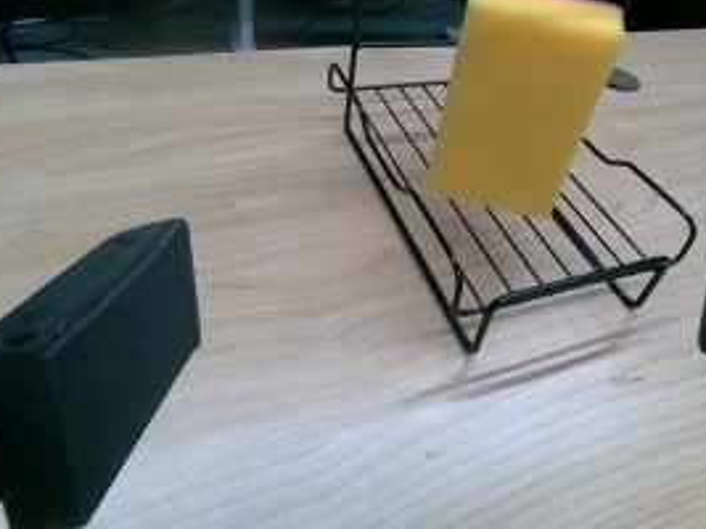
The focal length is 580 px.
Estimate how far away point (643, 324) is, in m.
0.317
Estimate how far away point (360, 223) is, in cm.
34.0
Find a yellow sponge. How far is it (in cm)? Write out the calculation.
Pixel: (540, 35)
Endpoints: (449, 81), (591, 115)
Size in pixels = sqrt((591 - 449)^2 + (115 - 81)^2) = 146 px
Physical size ≈ 6.8 cm
Depth = focal length * physical size / size in pixels = 580 * 6.8 / 146 = 27.0 cm
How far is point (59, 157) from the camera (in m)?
0.339
